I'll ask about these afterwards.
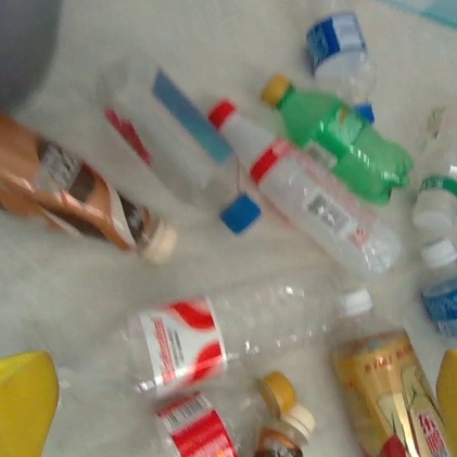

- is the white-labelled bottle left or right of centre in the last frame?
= right
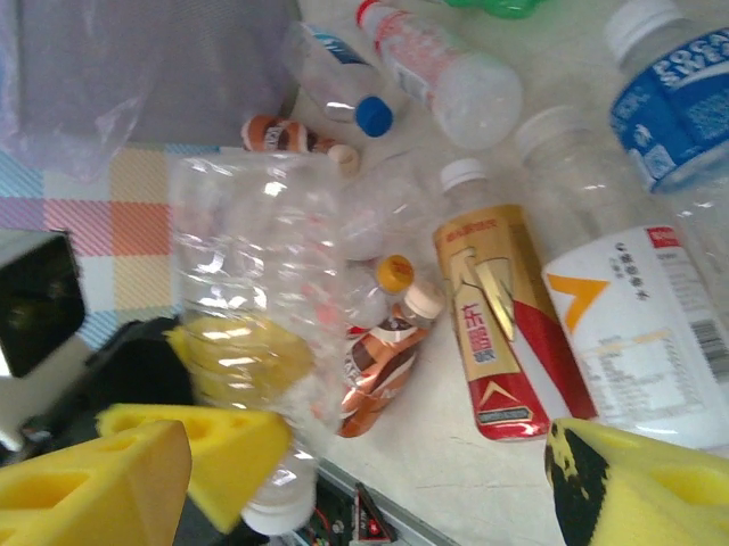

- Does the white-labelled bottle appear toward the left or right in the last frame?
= right
